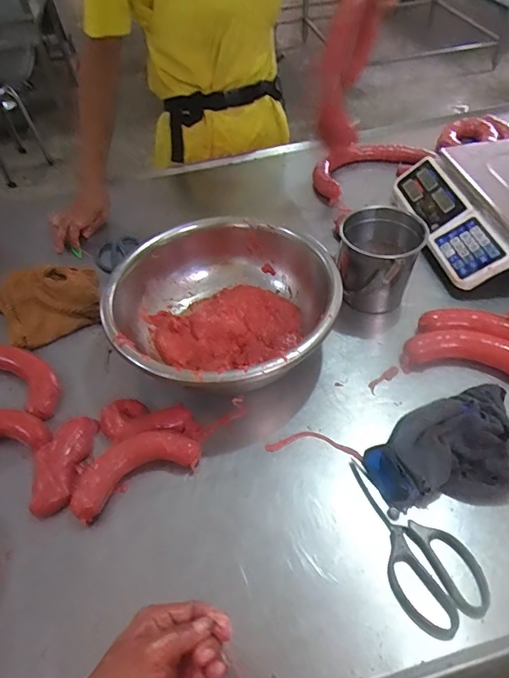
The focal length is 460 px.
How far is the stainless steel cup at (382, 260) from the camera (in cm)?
76.6
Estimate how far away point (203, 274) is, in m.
0.662
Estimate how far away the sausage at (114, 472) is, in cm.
61.0
